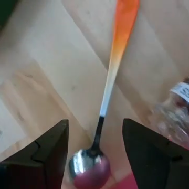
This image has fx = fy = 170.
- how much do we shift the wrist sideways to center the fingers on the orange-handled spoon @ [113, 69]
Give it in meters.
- Right by 0.014 metres
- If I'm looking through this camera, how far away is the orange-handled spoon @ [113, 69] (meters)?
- 0.127 metres
